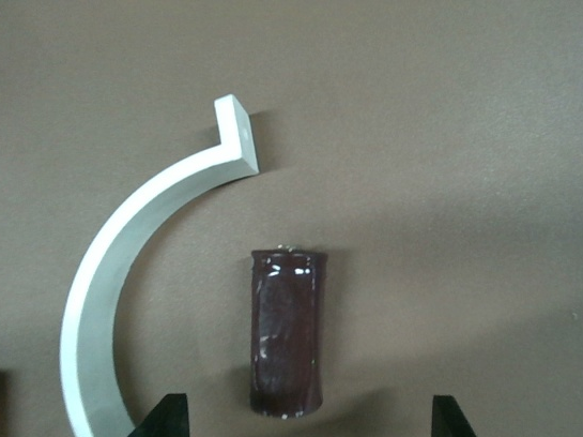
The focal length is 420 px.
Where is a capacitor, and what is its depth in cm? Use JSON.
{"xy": [288, 331], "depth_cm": 15.8}
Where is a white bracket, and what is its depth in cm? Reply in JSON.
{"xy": [108, 300], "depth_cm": 17.0}
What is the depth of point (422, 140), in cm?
17.4
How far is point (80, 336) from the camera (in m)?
0.156
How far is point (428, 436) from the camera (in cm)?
18.0
